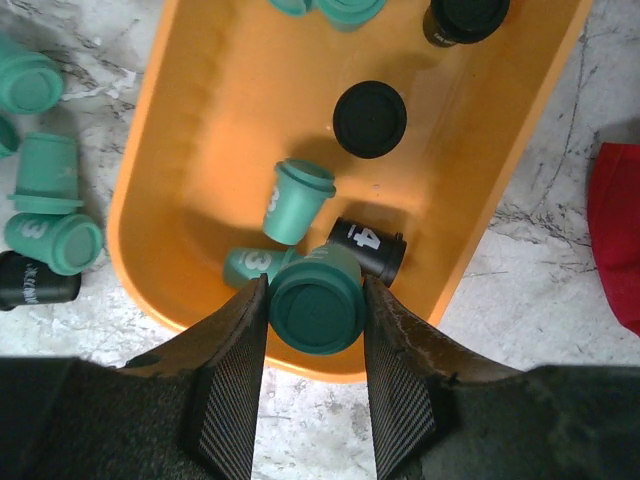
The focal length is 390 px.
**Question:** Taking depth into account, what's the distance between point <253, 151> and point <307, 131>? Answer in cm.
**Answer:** ~3.4 cm

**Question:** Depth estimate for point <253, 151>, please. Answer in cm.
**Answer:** ~23.4 cm

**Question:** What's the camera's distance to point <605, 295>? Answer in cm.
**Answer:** ~24.6 cm

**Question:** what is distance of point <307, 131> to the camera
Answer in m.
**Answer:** ~0.231 m

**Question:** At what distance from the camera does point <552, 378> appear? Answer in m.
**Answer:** ~0.033 m

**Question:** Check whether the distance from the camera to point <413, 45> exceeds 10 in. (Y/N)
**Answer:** N

